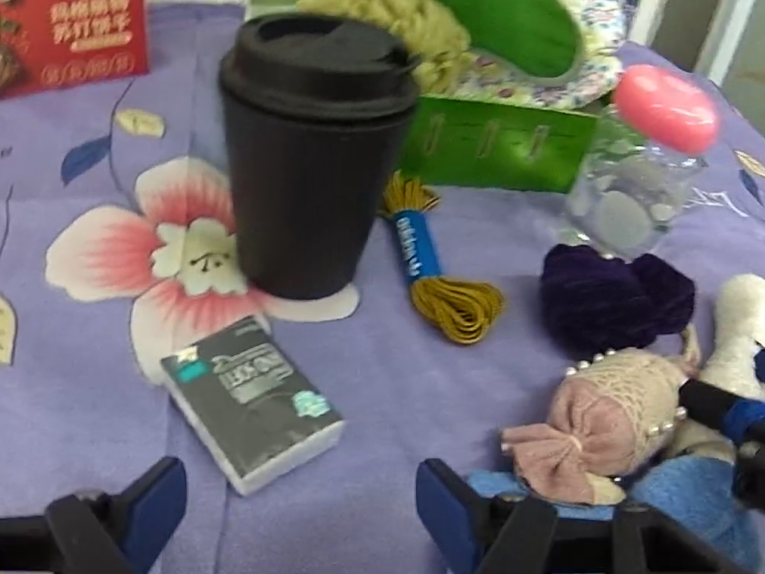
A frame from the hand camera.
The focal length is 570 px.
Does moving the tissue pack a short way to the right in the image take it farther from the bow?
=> no
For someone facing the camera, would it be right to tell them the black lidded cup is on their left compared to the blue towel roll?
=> no
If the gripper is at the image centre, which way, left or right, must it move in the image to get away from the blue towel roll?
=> left
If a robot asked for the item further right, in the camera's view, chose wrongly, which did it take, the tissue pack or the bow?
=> the tissue pack
